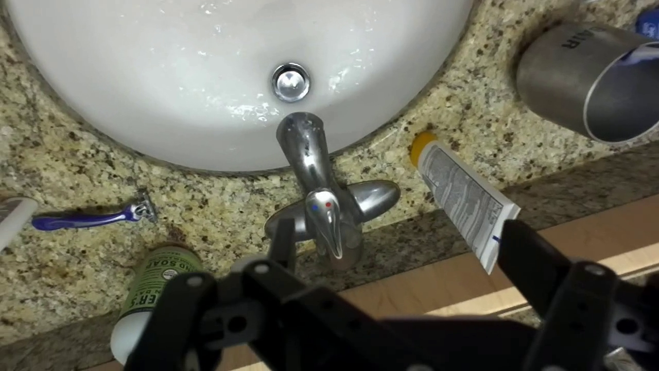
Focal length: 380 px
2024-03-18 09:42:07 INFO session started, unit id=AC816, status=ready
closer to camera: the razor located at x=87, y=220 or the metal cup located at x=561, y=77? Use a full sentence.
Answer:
Out of the razor located at x=87, y=220 and the metal cup located at x=561, y=77, closest to the camera is the metal cup.
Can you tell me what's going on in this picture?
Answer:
A black gripper is held over a bathroom counter with a white sink, a metal tap, a razor, a soap bottle, a tube with an orange cap and a metal cup.
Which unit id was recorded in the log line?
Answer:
AC816
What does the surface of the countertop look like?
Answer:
It has a speckled, granite-like pattern in beige, brown and black.
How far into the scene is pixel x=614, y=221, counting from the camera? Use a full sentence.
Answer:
Pixel x=614, y=221 sits 0.385 m from the camera.
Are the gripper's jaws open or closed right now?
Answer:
The gripper is open.
